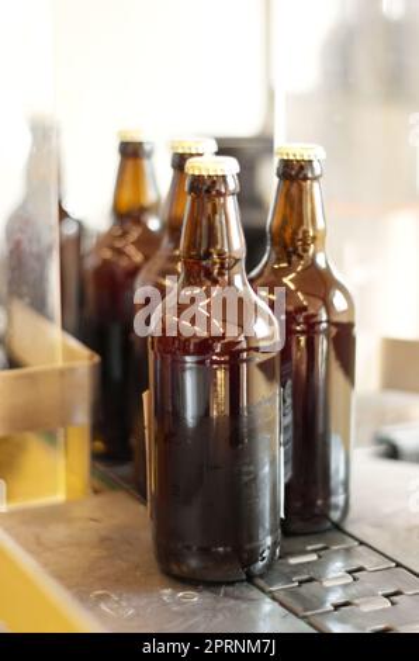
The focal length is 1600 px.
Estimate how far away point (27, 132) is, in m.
0.999
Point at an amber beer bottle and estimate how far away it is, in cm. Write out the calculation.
Position in the image: (213, 401)
Edges: (213, 156), (217, 578)
Size in pixels = sqrt((217 - 213)**2 + (578 - 156)**2) = 422 px
Actual size ~ 22.5 cm
Distance = focal length * actual size / size in pixels = 1600 * 22.5 / 422 = 85.3 cm
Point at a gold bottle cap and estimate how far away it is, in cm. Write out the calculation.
Position in the image: (213, 166)
Edges: (184, 168), (239, 166)
Size in pixels = sqrt((239 - 184)**2 + (168 - 166)**2) = 55 px
Actual size ~ 2.9 cm
Distance = focal length * actual size / size in pixels = 1600 * 2.9 / 55 = 84.4 cm
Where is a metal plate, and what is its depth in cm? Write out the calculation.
Position in the image: (321, 567)
Edges: (256, 581), (391, 560)
Size in pixels = sqrt((391 - 256)**2 + (581 - 560)**2) = 137 px
Actual size ~ 7.6 cm
Distance = focal length * actual size / size in pixels = 1600 * 7.6 / 137 = 88.8 cm
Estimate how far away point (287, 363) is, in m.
0.919
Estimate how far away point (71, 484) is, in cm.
102.1
